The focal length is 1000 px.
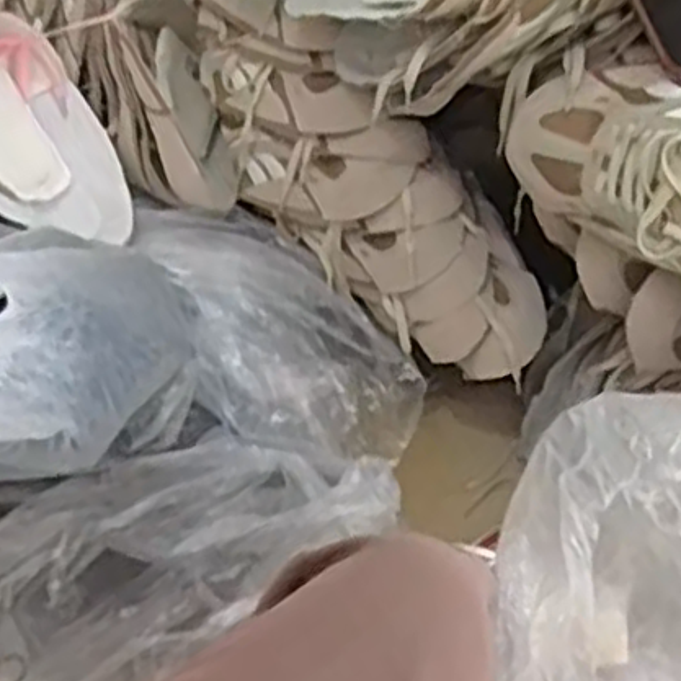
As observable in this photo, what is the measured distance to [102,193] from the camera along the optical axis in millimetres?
884

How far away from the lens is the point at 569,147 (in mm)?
689

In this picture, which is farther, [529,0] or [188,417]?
[188,417]

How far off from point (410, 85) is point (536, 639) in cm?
42.2

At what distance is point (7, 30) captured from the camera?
2.884ft

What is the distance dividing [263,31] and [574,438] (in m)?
0.517

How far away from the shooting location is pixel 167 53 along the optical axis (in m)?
0.955

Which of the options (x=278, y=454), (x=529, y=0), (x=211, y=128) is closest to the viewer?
(x=529, y=0)

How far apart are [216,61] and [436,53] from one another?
0.275 meters

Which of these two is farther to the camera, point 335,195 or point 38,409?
point 335,195

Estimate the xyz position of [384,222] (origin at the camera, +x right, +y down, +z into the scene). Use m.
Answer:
(0.037, -0.099, 0.835)

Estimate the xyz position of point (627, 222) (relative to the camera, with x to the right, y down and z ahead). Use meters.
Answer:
(0.198, -0.081, 0.671)

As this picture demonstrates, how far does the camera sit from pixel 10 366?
52.2cm

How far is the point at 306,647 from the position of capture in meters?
0.386

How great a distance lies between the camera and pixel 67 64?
37.10 inches

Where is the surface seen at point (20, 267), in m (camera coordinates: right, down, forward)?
(-0.188, -0.044, 0.600)

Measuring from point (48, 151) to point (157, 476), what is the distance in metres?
0.325

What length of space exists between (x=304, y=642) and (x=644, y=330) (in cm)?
44.1

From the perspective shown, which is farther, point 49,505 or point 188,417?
point 188,417

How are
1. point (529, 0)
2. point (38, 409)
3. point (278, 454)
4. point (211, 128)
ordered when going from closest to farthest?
1. point (38, 409)
2. point (529, 0)
3. point (278, 454)
4. point (211, 128)

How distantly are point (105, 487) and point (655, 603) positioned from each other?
0.377 m

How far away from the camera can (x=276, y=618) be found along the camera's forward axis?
1.335 ft

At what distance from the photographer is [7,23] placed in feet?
2.875
